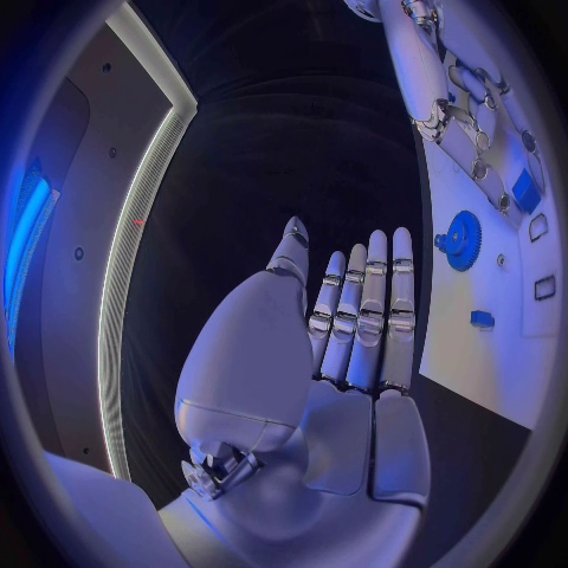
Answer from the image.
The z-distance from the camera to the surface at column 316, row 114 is 686 millimeters.
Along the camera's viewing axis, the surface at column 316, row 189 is 593 millimeters out.
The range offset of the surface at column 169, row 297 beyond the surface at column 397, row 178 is 155 millimeters.
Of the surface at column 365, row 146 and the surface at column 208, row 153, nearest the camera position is the surface at column 365, row 146.
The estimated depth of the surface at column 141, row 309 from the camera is 726 millimeters.
